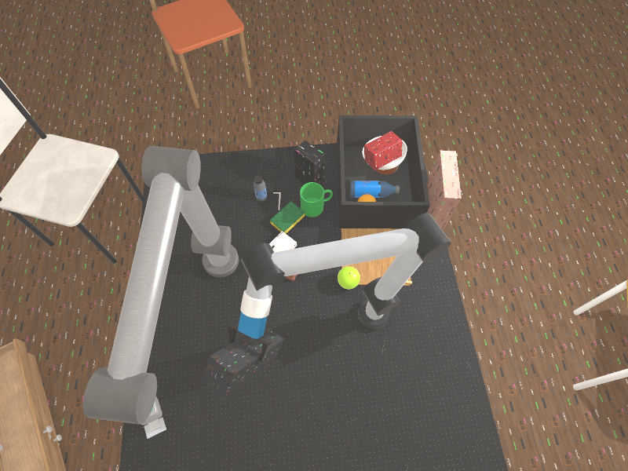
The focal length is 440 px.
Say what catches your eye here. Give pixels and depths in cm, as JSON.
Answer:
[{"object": "box", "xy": [282, 242], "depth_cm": 158.4}, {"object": "bottle", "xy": [372, 188], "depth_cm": 165.1}, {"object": "mug", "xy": [313, 195], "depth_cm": 168.3}]

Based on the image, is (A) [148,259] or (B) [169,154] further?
(B) [169,154]

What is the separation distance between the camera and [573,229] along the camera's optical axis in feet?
8.116

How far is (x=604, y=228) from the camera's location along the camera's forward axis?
97.62 inches

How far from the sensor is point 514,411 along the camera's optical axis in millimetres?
2032

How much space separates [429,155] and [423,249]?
5.975 feet

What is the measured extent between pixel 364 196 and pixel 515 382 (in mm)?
1239

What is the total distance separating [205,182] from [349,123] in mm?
611

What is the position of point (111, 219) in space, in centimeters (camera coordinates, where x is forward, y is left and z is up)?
(248.8, 114.7, 9.1)

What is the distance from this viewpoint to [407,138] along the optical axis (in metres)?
1.773

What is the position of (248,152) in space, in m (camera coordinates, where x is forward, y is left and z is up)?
(1.803, 0.269, 0.340)

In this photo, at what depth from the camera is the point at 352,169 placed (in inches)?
69.46

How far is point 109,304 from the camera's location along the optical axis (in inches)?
88.94

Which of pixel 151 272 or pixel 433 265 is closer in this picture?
pixel 151 272

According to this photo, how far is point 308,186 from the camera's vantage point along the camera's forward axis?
1.625 meters

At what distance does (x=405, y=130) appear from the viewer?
1.731m

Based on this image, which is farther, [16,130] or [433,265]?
[16,130]

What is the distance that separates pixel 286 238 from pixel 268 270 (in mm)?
580
